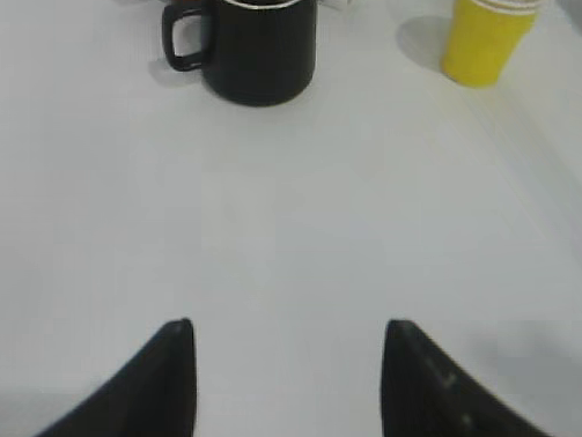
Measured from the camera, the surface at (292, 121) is 17 inches away.
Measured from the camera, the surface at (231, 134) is 16 inches away.
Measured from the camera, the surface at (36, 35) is 18 inches away.
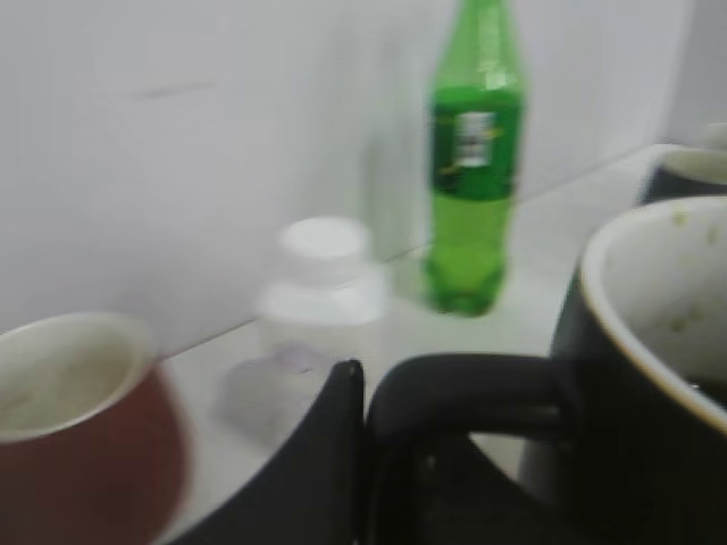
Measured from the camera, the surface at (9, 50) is 10 inches away.
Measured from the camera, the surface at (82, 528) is 9 inches away.
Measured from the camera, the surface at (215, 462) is 12 inches away.
